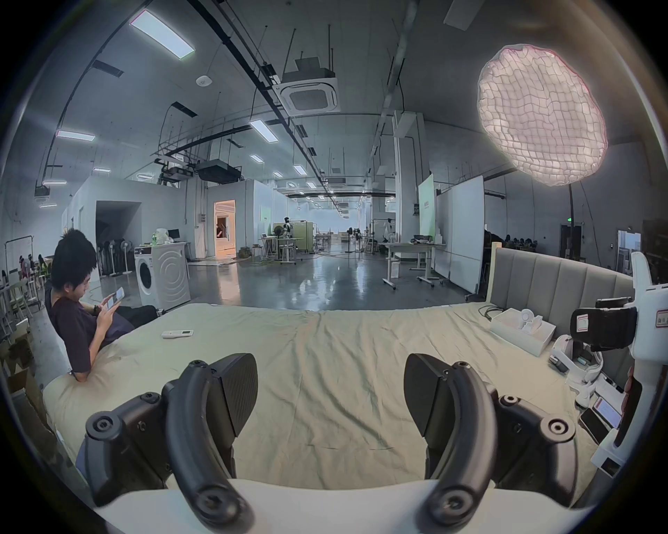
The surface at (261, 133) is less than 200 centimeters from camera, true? no
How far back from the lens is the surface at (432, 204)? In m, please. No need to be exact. 3.63 meters
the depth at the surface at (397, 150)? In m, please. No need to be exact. 5.53 meters
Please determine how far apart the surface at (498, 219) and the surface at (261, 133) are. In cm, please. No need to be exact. 855 centimeters
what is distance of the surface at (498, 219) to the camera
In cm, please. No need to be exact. 583 centimeters
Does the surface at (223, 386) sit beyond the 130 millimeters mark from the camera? no
